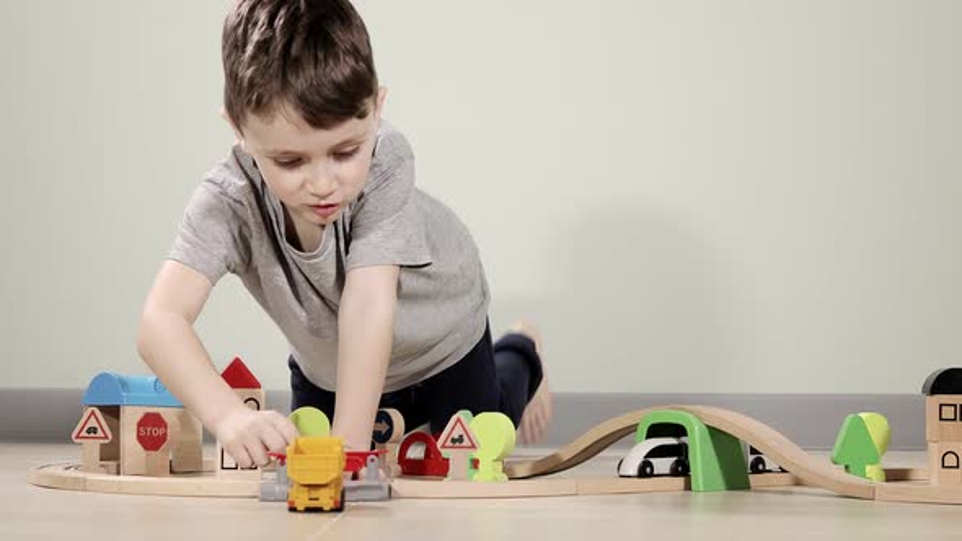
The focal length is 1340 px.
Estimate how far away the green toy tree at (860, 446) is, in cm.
121.9
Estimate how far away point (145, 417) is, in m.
1.307
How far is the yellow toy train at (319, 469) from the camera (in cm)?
90.7
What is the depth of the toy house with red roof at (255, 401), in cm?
124.1
